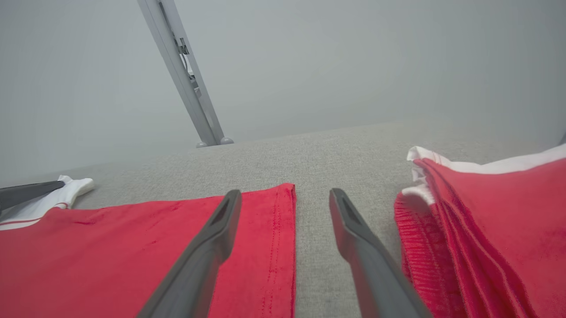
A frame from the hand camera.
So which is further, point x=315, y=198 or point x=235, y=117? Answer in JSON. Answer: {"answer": "point x=235, y=117"}
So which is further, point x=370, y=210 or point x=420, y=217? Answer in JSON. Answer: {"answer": "point x=370, y=210"}
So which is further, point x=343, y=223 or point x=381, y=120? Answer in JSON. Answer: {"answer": "point x=381, y=120"}
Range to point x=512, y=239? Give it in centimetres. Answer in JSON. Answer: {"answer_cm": 10.0}
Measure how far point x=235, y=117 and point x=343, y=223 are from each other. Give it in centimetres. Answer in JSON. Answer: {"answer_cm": 58.1}
